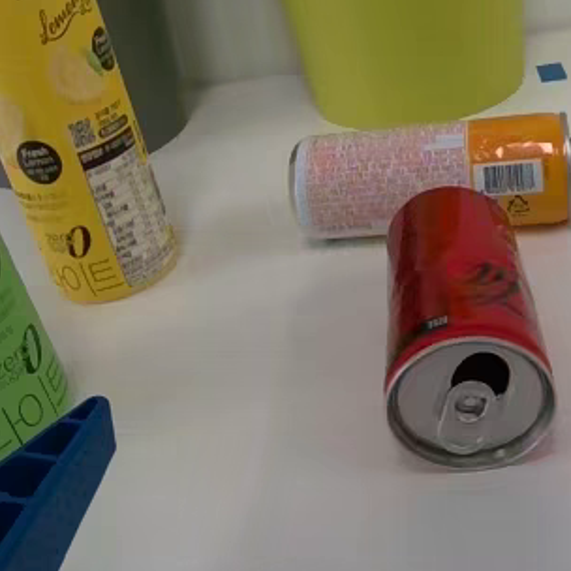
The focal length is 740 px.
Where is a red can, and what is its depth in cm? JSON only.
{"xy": [466, 355], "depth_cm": 21.8}
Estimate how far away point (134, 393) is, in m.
0.299
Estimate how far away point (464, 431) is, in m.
0.230
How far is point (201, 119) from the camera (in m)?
0.587
